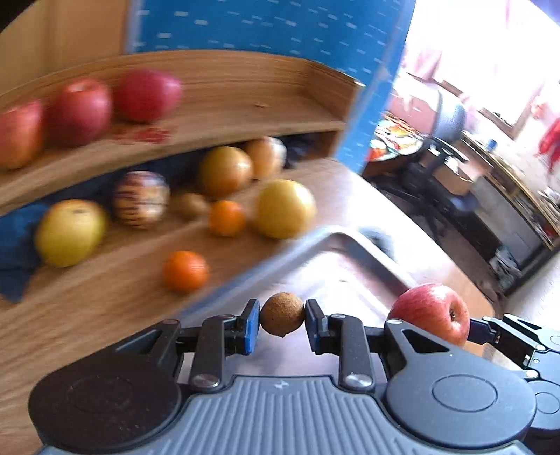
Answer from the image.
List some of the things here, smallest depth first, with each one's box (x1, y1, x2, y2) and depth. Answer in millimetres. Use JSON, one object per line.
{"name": "yellow round fruit", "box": [35, 200, 107, 267], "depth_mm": 153}
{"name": "orange tangerine", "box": [163, 251, 209, 293], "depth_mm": 184}
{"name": "patterned brown ball", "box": [114, 171, 170, 229], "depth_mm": 199}
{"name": "orange tangerine", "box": [208, 200, 247, 237], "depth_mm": 231}
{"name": "yellow round fruit", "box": [255, 179, 317, 239], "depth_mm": 233}
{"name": "yellow round fruit", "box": [199, 146, 253, 198], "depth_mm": 249}
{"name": "metal tray", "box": [177, 226, 416, 380], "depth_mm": 257}
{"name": "yellow round fruit", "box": [244, 136, 287, 180], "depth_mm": 288}
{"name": "wooden shelf", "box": [0, 51, 363, 216], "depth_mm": 313}
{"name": "black office chair", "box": [373, 89, 479, 244], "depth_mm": 1371}

